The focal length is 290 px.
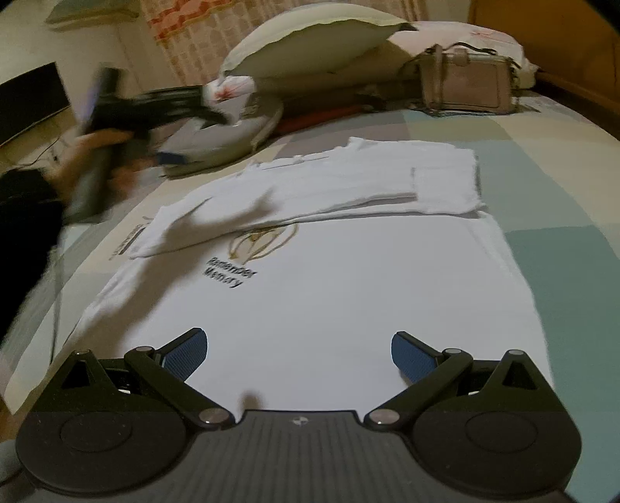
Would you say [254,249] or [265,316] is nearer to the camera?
[265,316]

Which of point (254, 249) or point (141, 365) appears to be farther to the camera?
point (254, 249)

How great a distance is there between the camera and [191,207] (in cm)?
44.1

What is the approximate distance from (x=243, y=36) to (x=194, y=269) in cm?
247.0

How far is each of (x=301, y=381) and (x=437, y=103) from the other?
1.960 feet

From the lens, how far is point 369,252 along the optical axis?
0.762 feet

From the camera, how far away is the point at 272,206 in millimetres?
346

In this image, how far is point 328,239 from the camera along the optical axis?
26.2 centimetres

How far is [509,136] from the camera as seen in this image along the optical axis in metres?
0.334

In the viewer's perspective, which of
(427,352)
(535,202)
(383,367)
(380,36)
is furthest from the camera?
(380,36)

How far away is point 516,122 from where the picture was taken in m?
0.369

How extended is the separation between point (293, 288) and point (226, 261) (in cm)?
9.4

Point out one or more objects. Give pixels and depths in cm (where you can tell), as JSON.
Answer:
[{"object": "bed", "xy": [562, 186]}, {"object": "white T-shirt", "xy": [329, 294], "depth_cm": 21.1}]

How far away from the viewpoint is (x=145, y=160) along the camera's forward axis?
0.280m

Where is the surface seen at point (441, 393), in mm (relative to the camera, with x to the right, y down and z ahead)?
(38, 34, 65)

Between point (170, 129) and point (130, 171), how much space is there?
74.7cm

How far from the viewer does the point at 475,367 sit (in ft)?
0.257

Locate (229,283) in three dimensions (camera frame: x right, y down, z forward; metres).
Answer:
(-0.065, 0.016, 0.259)
